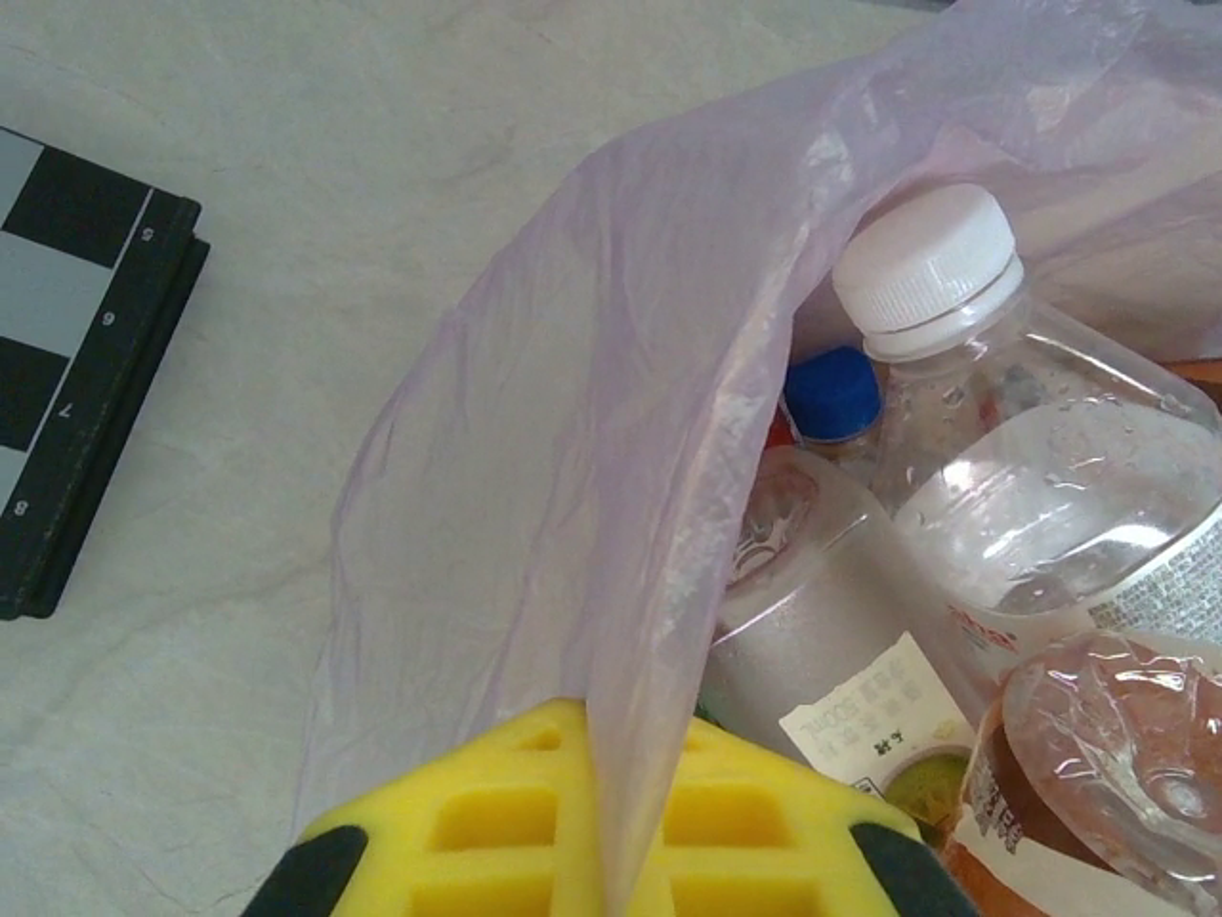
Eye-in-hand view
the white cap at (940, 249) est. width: 3.2 centimetres.
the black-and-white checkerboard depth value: 29.9 centimetres.
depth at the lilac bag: 33.0 centimetres.
